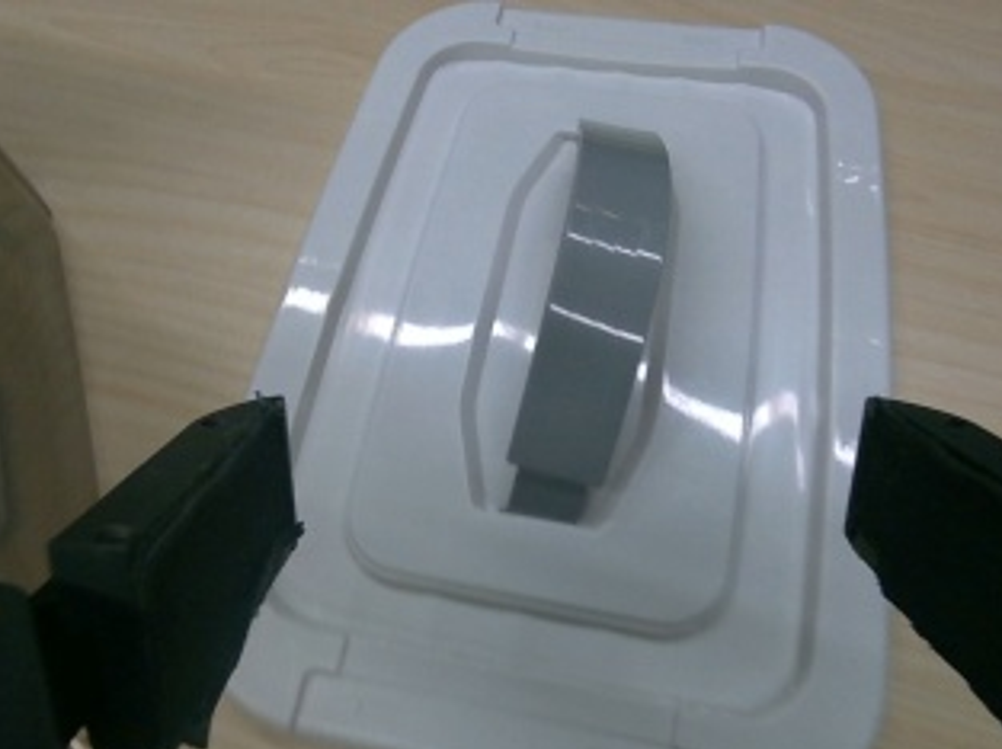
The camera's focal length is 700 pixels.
The grey handle is approximately 2.3 cm in width.
At full length, the grey handle measures close to 10.2 cm.
Depth comparison of the white lid and the grey handle: the farther is the white lid.
